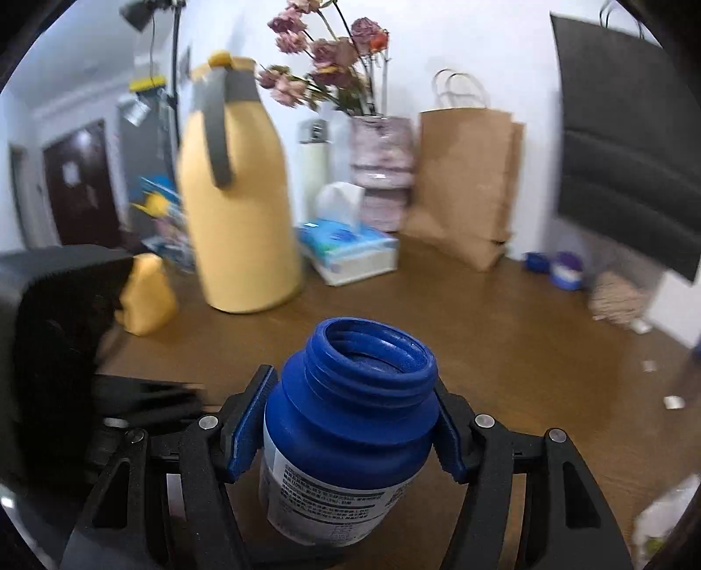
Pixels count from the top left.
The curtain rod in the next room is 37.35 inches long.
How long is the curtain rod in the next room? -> 37.35 inches
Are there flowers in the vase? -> Yes, there are flowers in the vase.
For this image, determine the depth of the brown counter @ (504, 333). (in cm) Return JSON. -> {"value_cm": 27}
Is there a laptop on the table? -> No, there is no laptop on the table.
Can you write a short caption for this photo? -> A gripper holds an open blue bottle in front of a brown table with household items on it.
